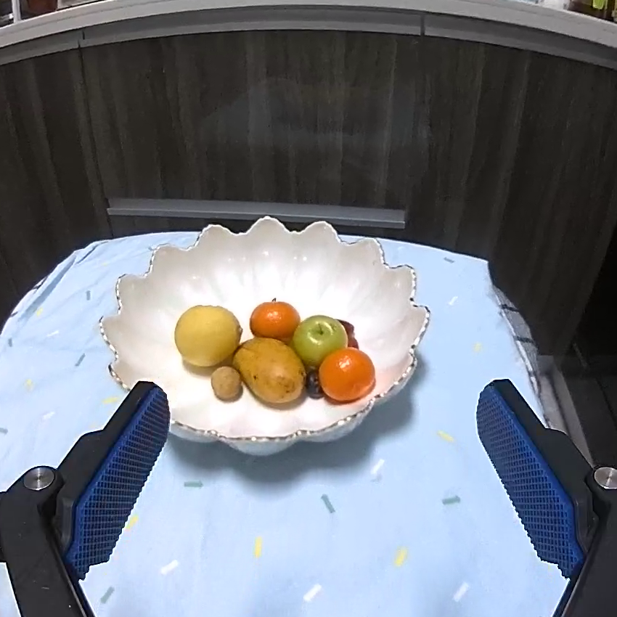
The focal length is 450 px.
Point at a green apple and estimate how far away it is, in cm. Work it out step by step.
Location: (319, 339)
Endpoints: (296, 353), (339, 322)
Size in the image = √((339 − 296)² + (353 − 322)²) = 53 px
True size ≈ 4.5 cm
Depth = focal length × true size ÷ size in the image = 450 × 4.5 ÷ 53 = 38.2 cm
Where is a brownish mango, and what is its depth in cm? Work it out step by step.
Location: (274, 369)
Endpoints: (247, 387), (298, 356)
Size in the image = √((298 − 247)² + (387 − 356)²) = 60 px
True size ≈ 4.9 cm
Depth = focal length × true size ÷ size in the image = 450 × 4.9 ÷ 60 = 36.8 cm
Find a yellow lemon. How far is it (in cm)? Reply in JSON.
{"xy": [206, 335], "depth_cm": 36.8}
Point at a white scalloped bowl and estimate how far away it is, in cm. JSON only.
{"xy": [271, 255], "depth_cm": 49.1}
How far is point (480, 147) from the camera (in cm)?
69.5
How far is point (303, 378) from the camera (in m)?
0.35
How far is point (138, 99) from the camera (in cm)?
69.9
